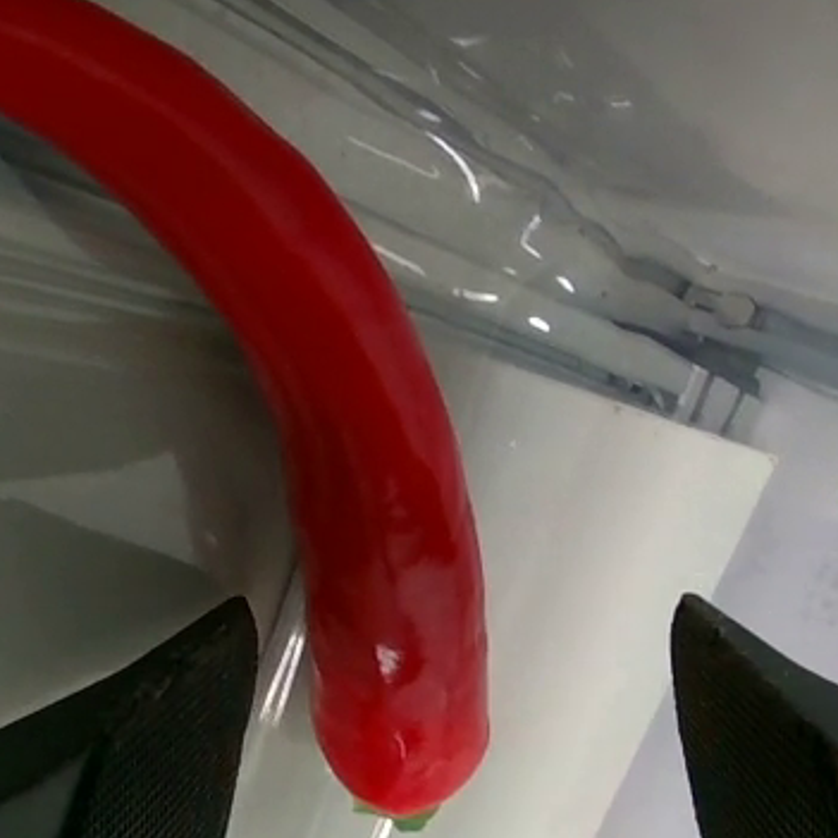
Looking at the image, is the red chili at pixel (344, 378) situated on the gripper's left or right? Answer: Left
